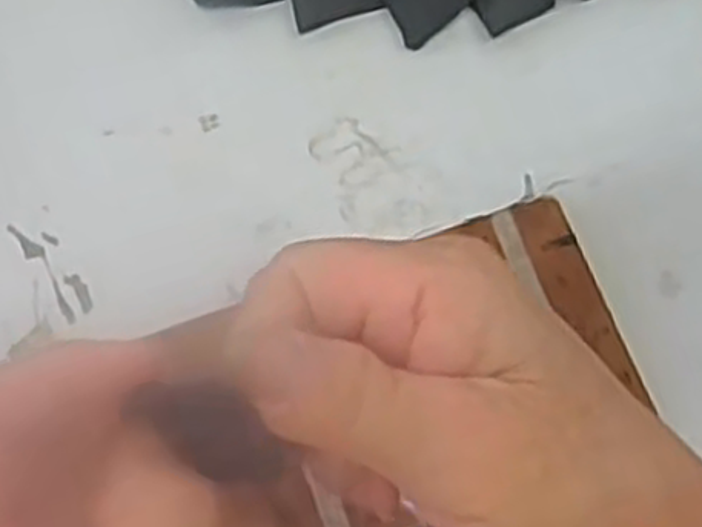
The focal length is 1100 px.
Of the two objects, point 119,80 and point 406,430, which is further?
point 119,80

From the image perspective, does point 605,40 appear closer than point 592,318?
No

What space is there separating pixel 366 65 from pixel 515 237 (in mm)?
105

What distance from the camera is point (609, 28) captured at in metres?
0.51

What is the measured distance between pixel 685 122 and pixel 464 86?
0.10 meters

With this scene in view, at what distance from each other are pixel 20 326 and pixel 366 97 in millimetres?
179

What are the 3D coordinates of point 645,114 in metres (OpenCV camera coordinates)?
(0.132, -0.067, 0.494)

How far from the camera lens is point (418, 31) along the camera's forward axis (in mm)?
495

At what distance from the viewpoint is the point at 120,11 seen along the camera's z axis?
0.50 m

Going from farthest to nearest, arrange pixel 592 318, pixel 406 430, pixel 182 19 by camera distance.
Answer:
pixel 182 19
pixel 592 318
pixel 406 430

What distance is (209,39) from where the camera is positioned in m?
0.49

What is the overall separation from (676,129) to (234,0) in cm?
20.7

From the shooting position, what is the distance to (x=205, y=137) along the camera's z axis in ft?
1.58

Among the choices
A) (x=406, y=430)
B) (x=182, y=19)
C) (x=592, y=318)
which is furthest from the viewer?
(x=182, y=19)

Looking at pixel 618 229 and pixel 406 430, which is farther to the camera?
pixel 618 229

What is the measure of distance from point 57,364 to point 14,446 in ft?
0.06

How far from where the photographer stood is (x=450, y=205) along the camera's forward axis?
474 mm

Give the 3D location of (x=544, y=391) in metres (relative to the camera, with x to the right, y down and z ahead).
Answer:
(0.038, 0.025, 0.216)

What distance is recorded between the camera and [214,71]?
490 mm

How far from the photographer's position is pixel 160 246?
1.523ft

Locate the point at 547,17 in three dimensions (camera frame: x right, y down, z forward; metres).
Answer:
(0.091, -0.114, 0.509)

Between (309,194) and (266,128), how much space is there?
0.04 m

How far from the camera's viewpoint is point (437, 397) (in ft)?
0.70
